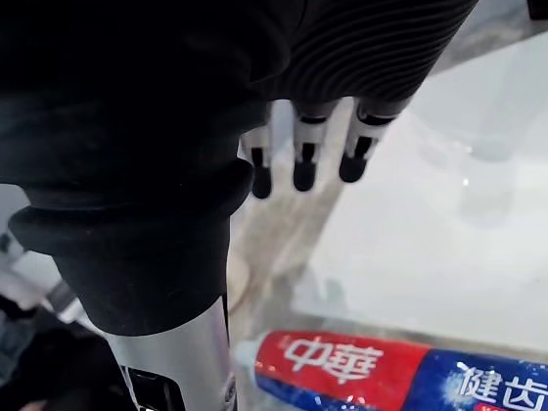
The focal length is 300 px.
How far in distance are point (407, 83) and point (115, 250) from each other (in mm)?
78

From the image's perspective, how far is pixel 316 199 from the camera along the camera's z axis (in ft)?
1.16

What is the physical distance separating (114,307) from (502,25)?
509mm

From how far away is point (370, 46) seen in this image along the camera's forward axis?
6.4 centimetres

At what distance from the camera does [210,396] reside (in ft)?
0.26

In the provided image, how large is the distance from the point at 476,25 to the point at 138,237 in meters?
0.50

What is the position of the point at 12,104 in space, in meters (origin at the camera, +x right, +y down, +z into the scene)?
(-0.036, -0.014, 0.042)

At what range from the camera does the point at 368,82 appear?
76mm

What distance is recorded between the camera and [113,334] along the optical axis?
0.06 m

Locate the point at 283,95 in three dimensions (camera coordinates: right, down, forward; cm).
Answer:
(0.3, -3.0, 8.1)

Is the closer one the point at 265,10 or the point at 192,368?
the point at 265,10

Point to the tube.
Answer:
[417, 375]

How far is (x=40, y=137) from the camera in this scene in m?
0.04

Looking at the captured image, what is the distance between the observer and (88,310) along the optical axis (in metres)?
0.06

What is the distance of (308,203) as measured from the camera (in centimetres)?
35.6

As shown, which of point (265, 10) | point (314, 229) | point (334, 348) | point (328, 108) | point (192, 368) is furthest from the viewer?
point (314, 229)

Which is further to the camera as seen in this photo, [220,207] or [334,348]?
[334,348]

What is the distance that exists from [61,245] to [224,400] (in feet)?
0.21
